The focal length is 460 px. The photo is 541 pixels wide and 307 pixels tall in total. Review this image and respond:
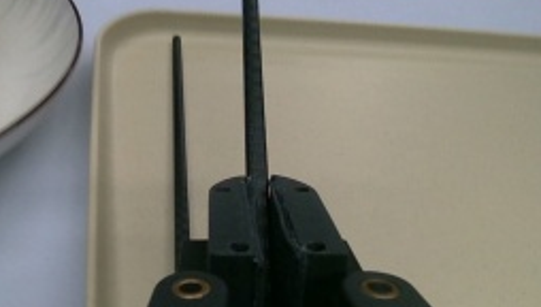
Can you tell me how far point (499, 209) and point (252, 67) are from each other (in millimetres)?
127

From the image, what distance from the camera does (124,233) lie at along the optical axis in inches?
5.88

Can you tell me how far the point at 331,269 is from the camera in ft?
0.25

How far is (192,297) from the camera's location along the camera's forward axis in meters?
0.07

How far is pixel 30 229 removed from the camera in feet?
0.47

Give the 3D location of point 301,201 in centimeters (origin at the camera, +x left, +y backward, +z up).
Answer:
(-0.6, -9.6, -1.0)

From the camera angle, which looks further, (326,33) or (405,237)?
(326,33)

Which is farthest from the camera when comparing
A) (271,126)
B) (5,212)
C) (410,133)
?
(410,133)

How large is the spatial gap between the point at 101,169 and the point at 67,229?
25 millimetres

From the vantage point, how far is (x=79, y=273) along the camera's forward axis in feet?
0.45

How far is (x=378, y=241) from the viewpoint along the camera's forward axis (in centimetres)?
17.6

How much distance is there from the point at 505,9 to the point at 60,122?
1.113 ft

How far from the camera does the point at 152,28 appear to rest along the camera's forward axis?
239mm

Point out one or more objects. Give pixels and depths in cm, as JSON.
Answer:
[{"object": "thin black chopstick", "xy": [250, 52], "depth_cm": 15.1}]

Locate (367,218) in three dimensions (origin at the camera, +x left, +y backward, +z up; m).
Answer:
(-0.037, -0.184, -0.026)

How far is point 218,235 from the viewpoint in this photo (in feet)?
0.27

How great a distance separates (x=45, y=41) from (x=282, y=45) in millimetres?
124

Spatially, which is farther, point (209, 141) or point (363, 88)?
point (363, 88)
